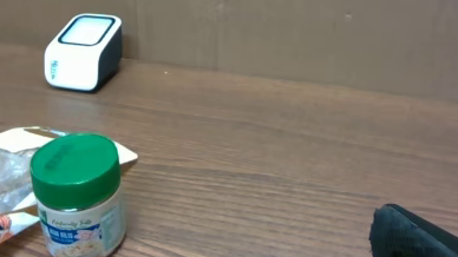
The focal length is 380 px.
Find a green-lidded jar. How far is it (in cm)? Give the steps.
Position in the image: (73, 164)
Edges: (38, 206), (122, 192)
Apparent size = √((122 − 38)² + (206 − 192)²) = 85 px
Actual size ≈ 6.1 cm
Depth = focal length × actual size ÷ apparent size = 380 × 6.1 ÷ 85 = 27.3 cm
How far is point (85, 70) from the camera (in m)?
0.564
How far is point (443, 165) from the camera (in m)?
0.420
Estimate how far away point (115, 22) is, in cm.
61.7
